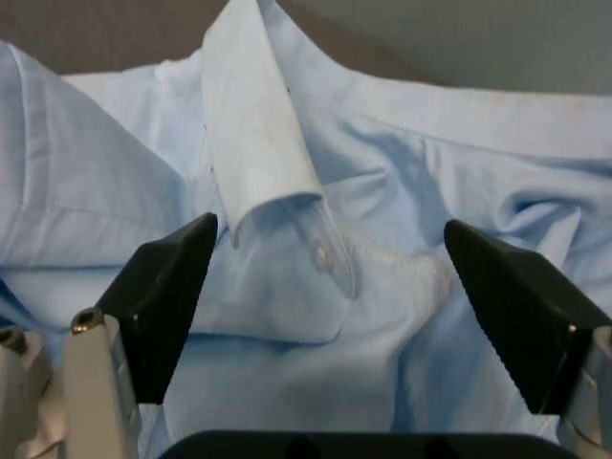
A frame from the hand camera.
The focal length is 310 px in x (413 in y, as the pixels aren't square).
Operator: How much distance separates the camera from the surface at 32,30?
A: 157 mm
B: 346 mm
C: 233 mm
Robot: C: 233 mm
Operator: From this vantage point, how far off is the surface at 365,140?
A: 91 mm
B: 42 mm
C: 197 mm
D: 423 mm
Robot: C: 197 mm
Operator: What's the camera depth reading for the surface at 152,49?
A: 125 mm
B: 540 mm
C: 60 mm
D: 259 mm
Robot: D: 259 mm
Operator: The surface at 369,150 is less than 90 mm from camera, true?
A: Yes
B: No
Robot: B: No
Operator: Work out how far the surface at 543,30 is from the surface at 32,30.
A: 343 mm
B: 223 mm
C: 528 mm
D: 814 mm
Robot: C: 528 mm
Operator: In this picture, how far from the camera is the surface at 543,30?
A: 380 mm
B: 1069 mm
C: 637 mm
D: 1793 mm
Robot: A: 380 mm
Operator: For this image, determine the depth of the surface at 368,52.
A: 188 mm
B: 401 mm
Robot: B: 401 mm
